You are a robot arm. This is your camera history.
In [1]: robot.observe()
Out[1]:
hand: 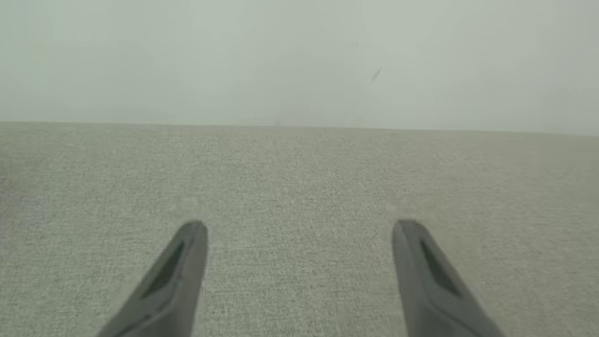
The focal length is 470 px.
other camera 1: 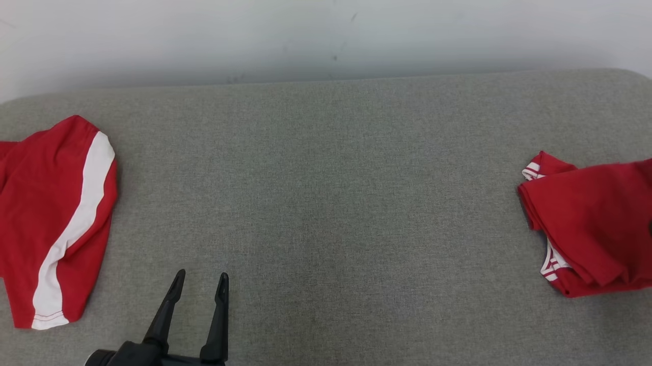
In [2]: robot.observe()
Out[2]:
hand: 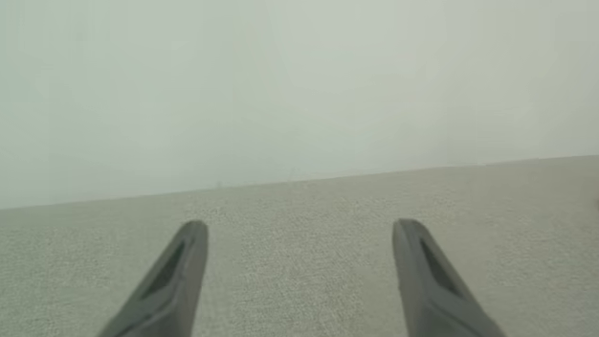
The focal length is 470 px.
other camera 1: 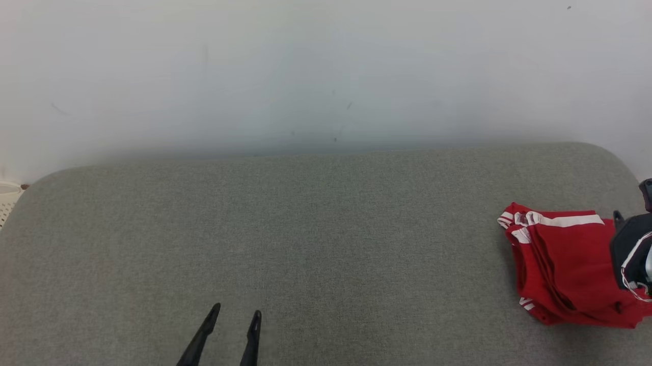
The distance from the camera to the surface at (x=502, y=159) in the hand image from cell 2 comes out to 80.2 centimetres.
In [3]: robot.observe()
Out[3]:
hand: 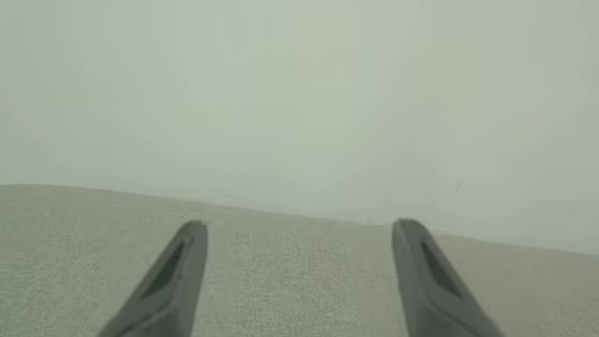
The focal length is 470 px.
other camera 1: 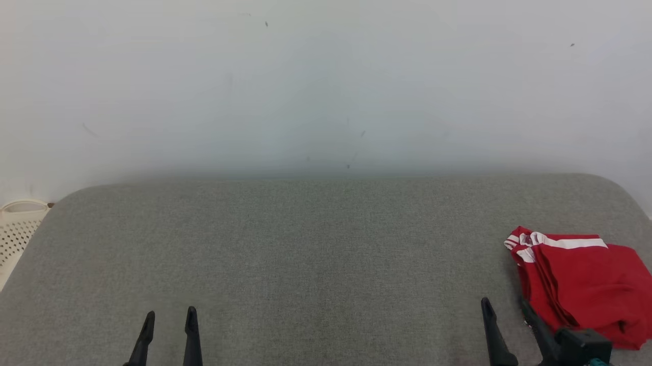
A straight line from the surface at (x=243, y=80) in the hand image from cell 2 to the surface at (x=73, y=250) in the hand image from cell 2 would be 35.0 centimetres long.
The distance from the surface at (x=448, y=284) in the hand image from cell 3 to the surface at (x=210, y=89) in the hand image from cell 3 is 58.4 centimetres.
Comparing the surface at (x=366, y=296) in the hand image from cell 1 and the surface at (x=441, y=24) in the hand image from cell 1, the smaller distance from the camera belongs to the surface at (x=366, y=296) in the hand image from cell 1.
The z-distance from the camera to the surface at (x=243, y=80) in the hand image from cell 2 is 62.6 centimetres.
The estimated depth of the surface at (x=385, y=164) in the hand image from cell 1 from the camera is 36.2 centimetres.
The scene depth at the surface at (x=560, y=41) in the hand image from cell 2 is 75.5 centimetres.
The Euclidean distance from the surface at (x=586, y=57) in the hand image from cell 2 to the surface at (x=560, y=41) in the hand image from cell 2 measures 6.6 centimetres.
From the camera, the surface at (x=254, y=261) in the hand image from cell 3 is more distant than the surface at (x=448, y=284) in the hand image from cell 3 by 29.1 centimetres.
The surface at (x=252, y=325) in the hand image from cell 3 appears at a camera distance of 30.1 centimetres.
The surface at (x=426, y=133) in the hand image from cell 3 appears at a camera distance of 65.2 centimetres.
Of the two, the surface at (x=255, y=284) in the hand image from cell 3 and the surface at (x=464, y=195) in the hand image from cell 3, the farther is the surface at (x=464, y=195) in the hand image from cell 3.
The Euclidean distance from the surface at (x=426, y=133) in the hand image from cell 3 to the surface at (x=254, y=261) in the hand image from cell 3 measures 37.0 centimetres.
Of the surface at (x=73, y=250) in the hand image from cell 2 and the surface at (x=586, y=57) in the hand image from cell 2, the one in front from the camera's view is the surface at (x=73, y=250) in the hand image from cell 2.
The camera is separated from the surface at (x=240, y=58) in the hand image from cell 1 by 56.8 centimetres.
